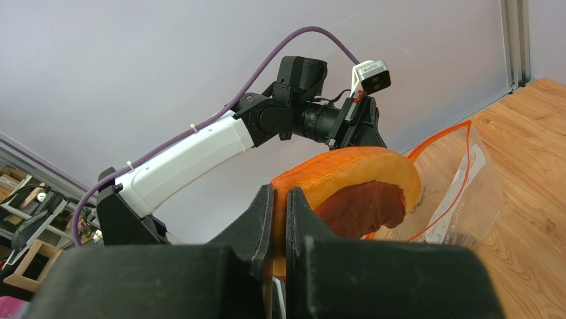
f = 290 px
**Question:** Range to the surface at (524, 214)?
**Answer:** About 19.3 in.

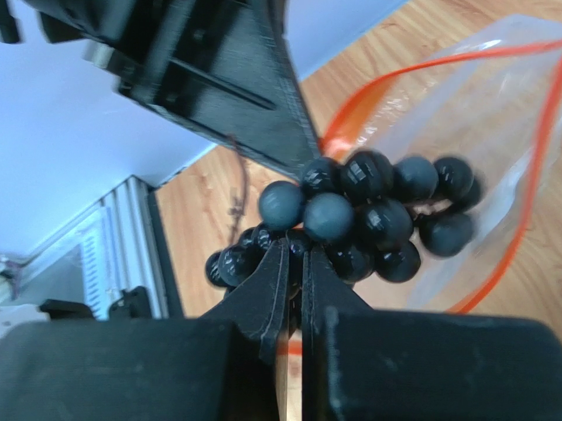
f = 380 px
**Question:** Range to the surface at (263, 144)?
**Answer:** About 6.4 in.

